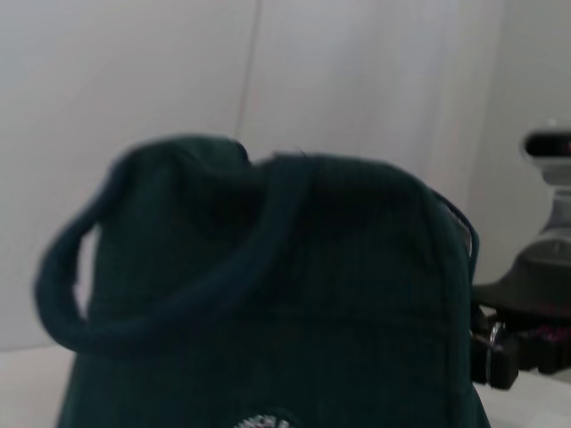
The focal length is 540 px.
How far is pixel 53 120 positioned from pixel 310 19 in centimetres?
44.6

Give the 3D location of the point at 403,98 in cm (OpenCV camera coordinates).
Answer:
(25.5, -24.3, 112.2)

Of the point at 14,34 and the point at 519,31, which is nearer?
the point at 14,34

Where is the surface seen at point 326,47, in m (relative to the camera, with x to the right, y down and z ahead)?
(0.073, -0.264, 0.852)

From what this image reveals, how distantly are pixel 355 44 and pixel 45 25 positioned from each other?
56.7 cm

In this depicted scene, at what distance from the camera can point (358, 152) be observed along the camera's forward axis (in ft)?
3.252

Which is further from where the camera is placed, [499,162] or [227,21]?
[499,162]

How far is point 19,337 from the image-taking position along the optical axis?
0.505 meters

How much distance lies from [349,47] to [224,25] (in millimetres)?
312

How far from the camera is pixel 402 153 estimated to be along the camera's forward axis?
116.2 cm

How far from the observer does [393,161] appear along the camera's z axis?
1127 mm

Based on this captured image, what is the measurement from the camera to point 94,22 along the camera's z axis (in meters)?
0.521

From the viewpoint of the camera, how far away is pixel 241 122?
711 mm

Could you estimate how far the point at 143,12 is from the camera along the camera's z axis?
564 millimetres

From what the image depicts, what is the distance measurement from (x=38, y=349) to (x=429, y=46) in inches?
39.44

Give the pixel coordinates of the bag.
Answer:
(311, 295)

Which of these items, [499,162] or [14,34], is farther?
[499,162]

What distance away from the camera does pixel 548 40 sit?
1.471 meters
